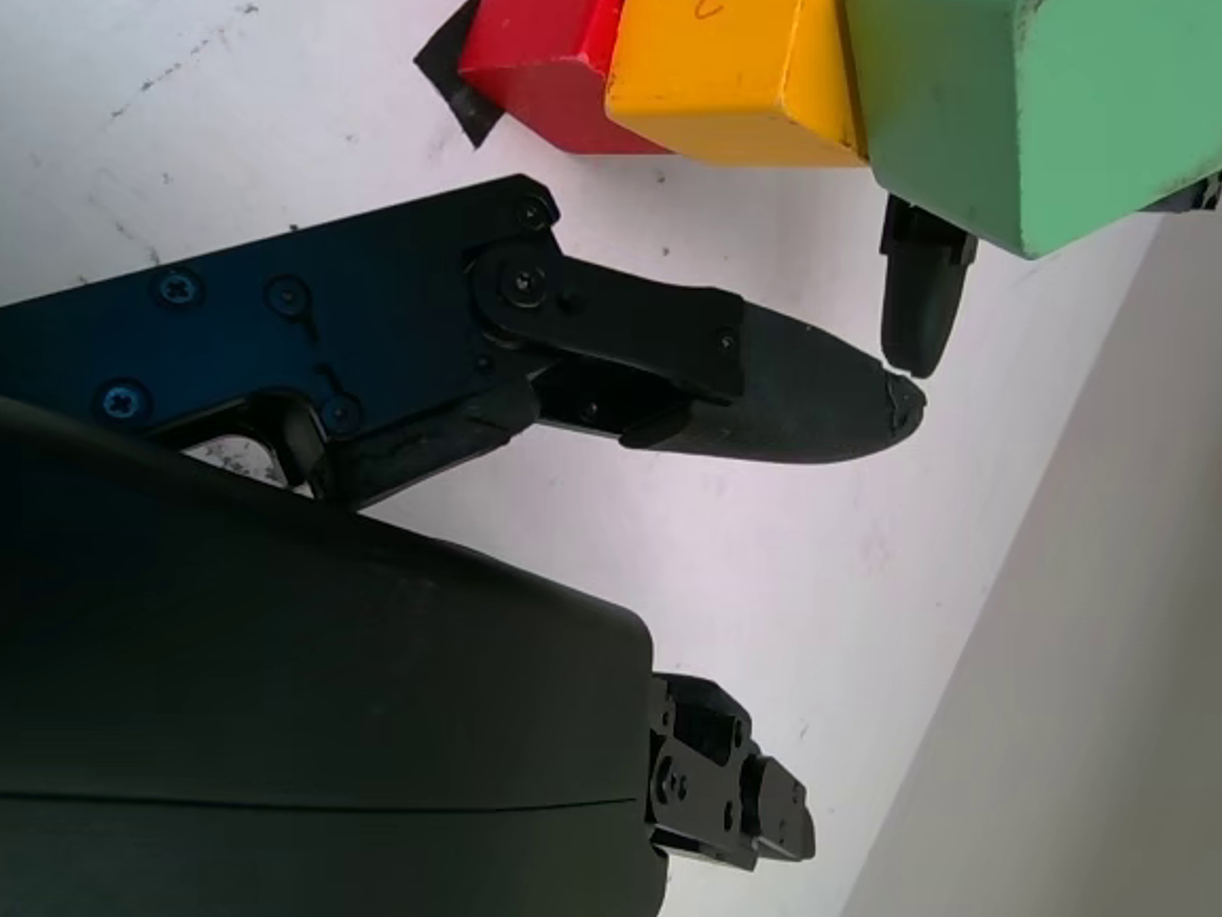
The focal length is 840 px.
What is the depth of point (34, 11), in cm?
15.3
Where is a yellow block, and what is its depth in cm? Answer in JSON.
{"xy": [729, 68], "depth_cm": 16.8}
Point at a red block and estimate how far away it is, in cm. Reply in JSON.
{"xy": [543, 37], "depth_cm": 19.5}
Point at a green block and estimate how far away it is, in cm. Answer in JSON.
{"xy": [1045, 47], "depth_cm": 13.7}
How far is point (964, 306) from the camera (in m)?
0.501
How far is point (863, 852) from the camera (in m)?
0.587
